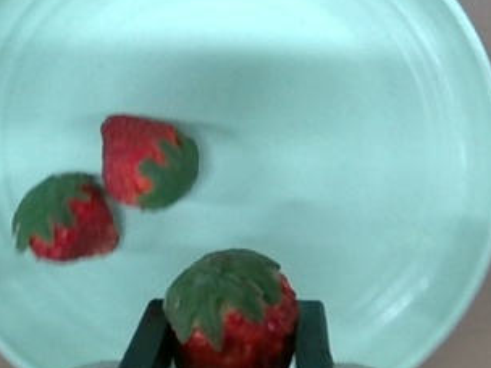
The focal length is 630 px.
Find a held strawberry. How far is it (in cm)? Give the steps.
Pixel: (231, 323)
Opposite edges: (176, 337), (297, 309)
Span in the image = √((297 − 176)² + (337 − 309)²) = 124 px
Physical span ≈ 2.9 cm
Distance from the camera = focal length × physical span / span in the image = 630 × 2.9 / 124 = 14.7 cm
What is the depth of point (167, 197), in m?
0.209
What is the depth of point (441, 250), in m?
0.224
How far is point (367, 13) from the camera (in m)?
0.214
